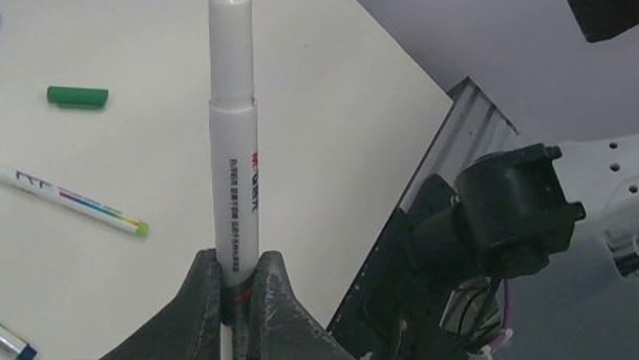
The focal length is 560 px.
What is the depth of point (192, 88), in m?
0.46
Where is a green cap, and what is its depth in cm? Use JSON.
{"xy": [78, 97], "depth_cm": 39.1}
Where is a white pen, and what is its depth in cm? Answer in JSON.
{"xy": [234, 111], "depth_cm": 11.0}
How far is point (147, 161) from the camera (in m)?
0.41
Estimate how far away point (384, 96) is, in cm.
60.6
